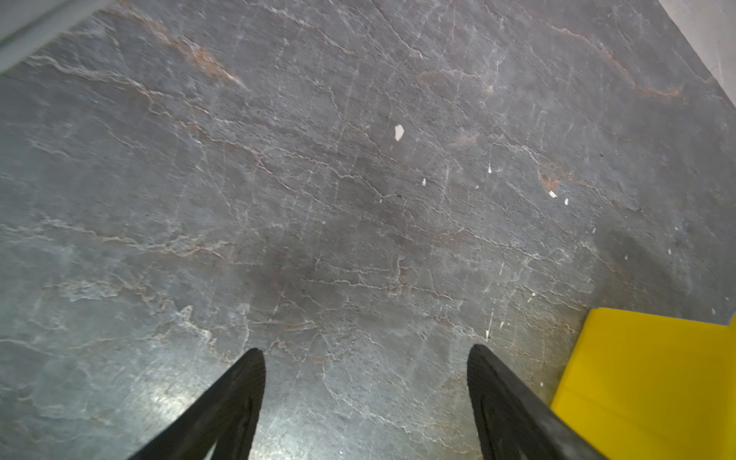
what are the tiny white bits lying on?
a grey, veined stone-look surface
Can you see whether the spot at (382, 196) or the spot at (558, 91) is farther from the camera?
The spot at (558, 91).
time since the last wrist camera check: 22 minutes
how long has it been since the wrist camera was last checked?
22 minutes
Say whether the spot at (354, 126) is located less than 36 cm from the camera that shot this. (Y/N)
Y.
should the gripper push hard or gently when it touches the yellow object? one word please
gently
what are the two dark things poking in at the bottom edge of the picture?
the gripper's fingers
